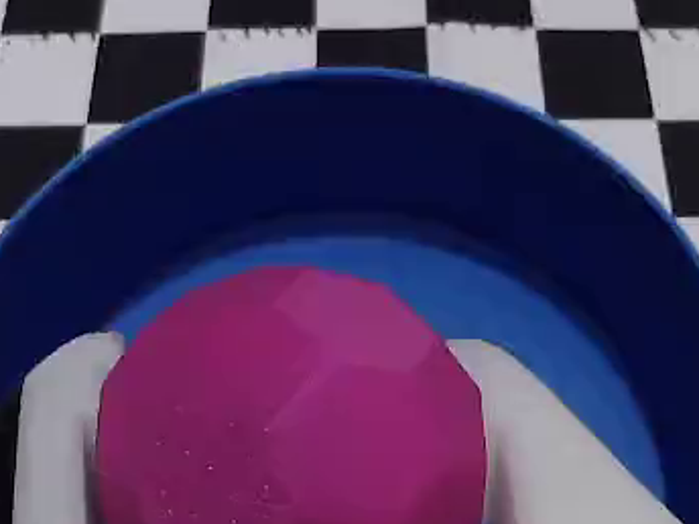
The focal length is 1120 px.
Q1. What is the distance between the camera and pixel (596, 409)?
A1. 0.17 m, roughly.

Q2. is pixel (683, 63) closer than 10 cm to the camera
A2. no

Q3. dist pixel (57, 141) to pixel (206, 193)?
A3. Estimated: 0.04 m.

